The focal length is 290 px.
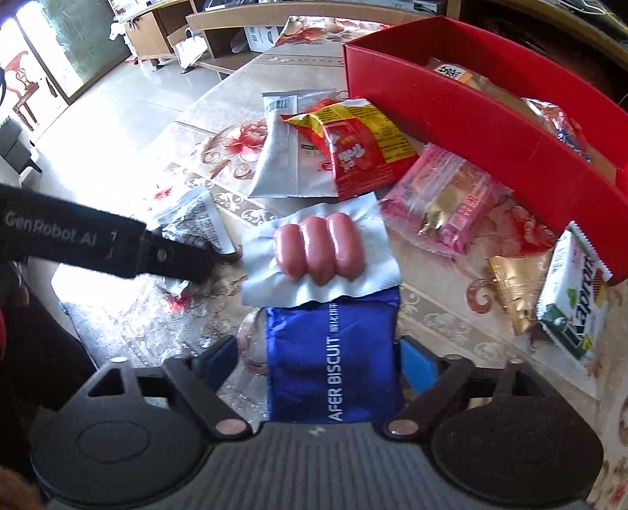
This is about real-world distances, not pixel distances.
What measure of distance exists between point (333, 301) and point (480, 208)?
10.5 cm

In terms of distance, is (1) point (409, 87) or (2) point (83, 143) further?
(2) point (83, 143)

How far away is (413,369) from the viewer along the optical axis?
115mm

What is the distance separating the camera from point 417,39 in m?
0.224

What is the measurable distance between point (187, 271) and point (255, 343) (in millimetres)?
62

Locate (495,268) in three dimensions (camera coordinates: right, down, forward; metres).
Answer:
(0.109, -0.003, 0.155)

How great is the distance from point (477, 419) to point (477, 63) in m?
0.373

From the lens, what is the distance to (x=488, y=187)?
16.0cm

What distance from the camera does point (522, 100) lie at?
0.750ft

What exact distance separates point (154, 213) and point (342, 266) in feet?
0.556

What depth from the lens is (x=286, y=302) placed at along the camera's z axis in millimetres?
164

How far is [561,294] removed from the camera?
0.120 meters

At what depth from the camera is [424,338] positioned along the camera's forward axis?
0.502 feet

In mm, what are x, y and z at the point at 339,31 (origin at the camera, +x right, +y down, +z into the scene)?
(36, -384, 348)

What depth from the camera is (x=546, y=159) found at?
13.0 cm

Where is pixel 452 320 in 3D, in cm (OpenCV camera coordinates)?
(7.8, 2.7, 15.5)

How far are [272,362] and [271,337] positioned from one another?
1.4cm

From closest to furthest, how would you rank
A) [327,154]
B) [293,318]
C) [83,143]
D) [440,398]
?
[440,398] < [293,318] < [327,154] < [83,143]

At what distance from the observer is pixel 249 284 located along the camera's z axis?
0.170 m

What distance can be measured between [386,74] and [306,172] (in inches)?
4.01

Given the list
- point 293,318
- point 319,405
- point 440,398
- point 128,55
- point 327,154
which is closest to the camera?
point 440,398

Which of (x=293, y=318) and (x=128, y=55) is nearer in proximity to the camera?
(x=293, y=318)

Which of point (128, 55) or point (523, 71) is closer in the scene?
point (523, 71)
